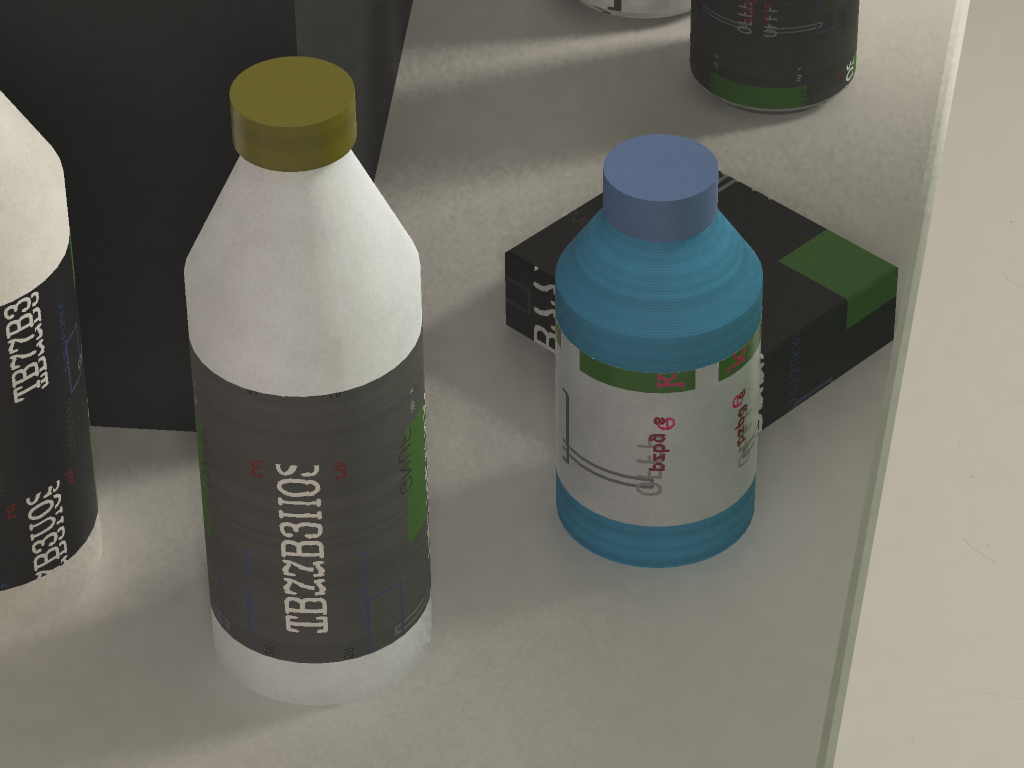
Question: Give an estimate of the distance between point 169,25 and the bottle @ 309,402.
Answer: 12.5cm.

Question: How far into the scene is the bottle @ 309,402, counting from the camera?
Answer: 93.9cm.

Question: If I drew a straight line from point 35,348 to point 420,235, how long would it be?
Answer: 21.1cm.

